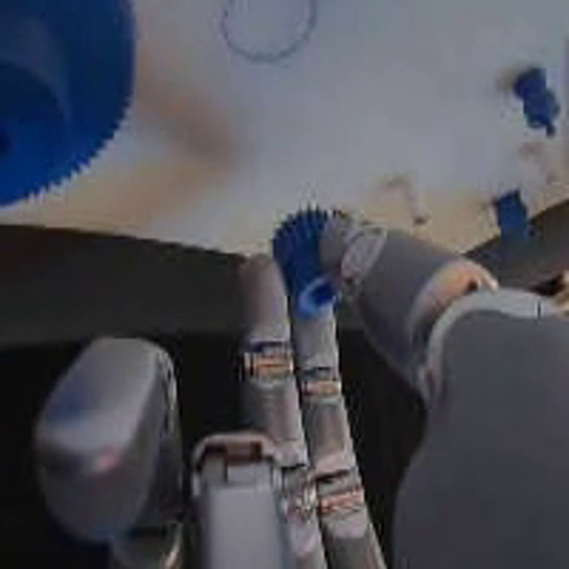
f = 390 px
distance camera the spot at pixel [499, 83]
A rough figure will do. 0.13 meters.
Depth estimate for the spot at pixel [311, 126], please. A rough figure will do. 0.13 meters.
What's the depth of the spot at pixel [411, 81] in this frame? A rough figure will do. 0.12 meters.
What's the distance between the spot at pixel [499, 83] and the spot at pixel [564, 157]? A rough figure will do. 0.09 meters.
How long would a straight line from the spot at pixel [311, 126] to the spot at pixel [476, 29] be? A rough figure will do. 0.06 meters.
